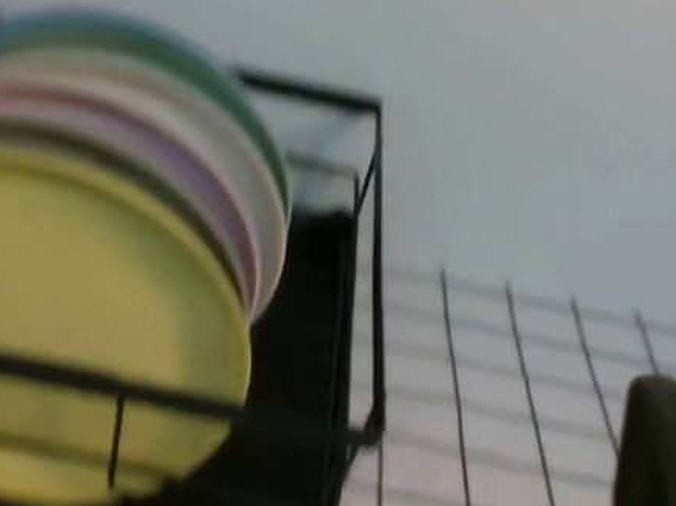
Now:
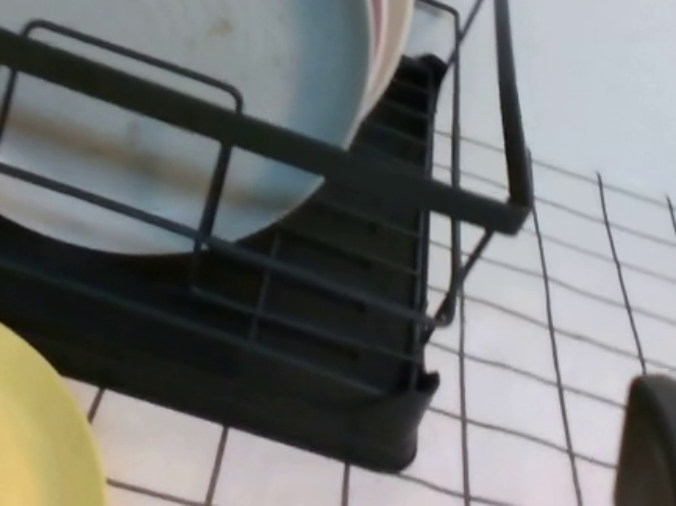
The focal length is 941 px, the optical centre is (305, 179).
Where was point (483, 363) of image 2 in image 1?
[399, 500]
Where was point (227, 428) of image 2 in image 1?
out of view
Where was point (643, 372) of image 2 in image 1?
[548, 487]
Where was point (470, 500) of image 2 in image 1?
out of view
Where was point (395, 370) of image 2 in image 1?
out of view
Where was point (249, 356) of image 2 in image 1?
out of view
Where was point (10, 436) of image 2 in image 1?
out of view
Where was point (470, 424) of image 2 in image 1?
out of view
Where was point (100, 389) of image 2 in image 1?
out of view
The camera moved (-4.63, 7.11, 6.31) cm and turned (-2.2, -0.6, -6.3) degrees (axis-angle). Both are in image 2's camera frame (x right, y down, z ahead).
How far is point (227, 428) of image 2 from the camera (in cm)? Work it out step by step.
Match in image 1: out of view, so can't triangulate
Estimated depth ≈ 37.3 cm
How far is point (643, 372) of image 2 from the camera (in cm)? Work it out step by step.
Match in image 1: (548, 487)
Lens distortion: small
With the camera's turn undone = (548, 487) rotated by (2.2, 0.6, 6.3) degrees = (522, 473)
Parallax in x = 522 - 643 = -121 px
Pixels from centre = 522 - 305 = 217 px
Depth = (focal length · move right - pixels from centre · move ahead) / parallax = (941 · (-4.63) - 217 · 6.31) / (-121) = (-4356.83 - 1369.27) / (-121) = -5726.1 / (-121) = 47.3 cm
